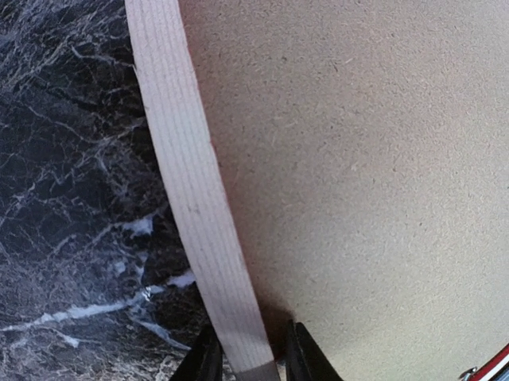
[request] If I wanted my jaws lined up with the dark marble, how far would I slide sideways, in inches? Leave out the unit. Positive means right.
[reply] -2.4
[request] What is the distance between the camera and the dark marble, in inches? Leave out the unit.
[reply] 3.7
